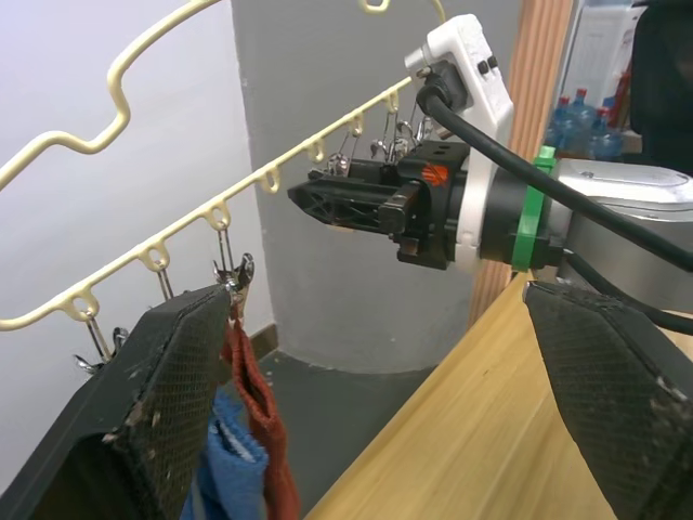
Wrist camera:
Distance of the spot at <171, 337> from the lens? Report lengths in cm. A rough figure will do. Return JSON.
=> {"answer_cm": 7}
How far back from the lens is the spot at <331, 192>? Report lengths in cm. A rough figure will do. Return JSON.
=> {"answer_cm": 22}
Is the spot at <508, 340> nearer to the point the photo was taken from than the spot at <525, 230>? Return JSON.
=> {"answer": false}
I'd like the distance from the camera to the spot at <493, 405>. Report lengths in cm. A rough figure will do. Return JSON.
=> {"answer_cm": 39}
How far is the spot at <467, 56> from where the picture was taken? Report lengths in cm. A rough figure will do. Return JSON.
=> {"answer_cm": 17}
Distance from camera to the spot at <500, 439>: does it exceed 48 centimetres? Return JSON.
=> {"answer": false}
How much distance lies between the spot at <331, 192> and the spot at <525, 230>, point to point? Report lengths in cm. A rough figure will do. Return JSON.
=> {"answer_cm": 10}
